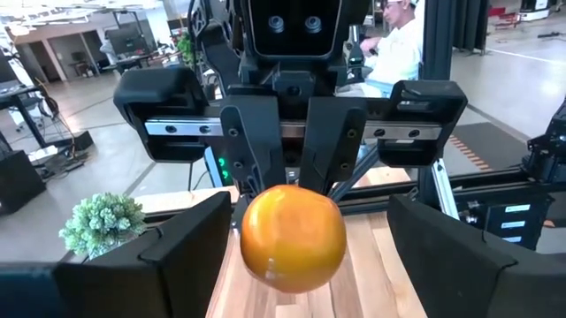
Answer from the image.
Please work out how wide the orange fruit is.

0.031 metres

From where this photo was taken, how far away is the orange fruit?

0.080 metres

